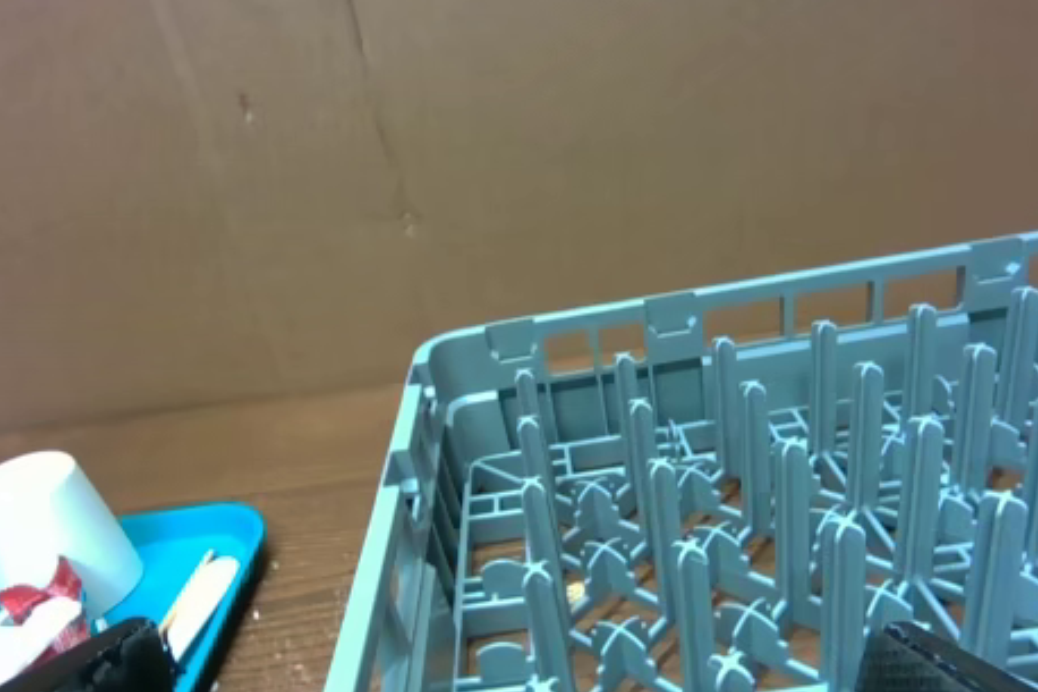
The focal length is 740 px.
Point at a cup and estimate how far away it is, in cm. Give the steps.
Location: (46, 518)
Endpoints: (4, 461), (92, 619)
Size in the image = √((92 - 4)² + (619 - 461)²) = 181 px
Actual size ≈ 10.3 cm
Distance = focal length × actual size / size in the image = 740 × 10.3 / 181 = 42.1 cm
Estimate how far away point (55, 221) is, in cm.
60.2
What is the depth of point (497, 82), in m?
0.536
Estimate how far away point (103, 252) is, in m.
0.612
